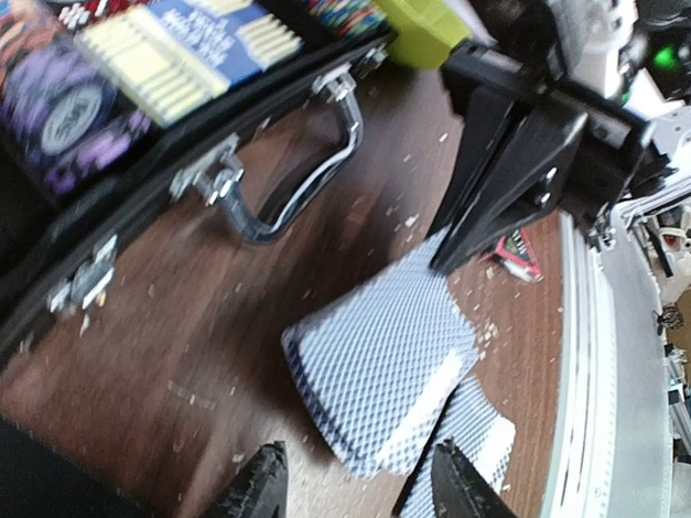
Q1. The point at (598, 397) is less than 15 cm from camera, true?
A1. No

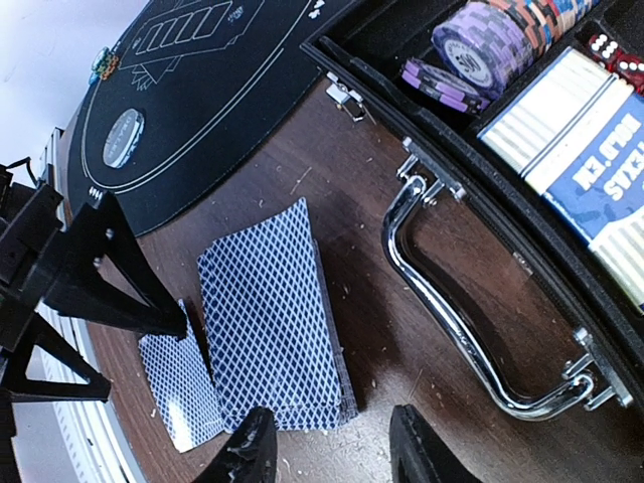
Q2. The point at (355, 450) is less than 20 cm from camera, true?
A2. Yes

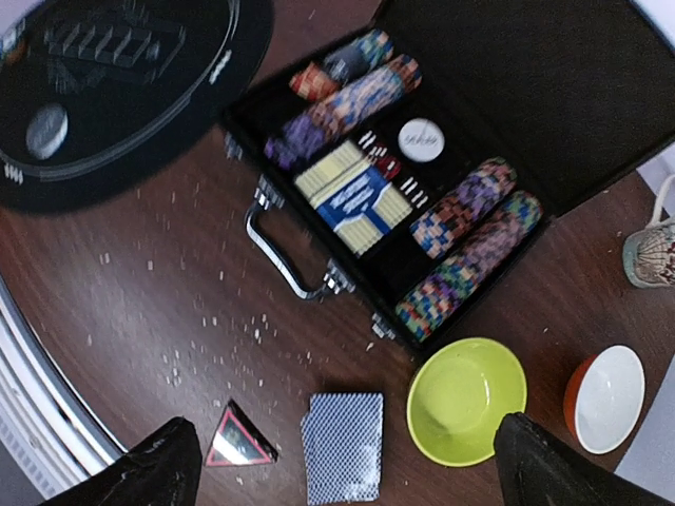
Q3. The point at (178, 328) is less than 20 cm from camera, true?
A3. No

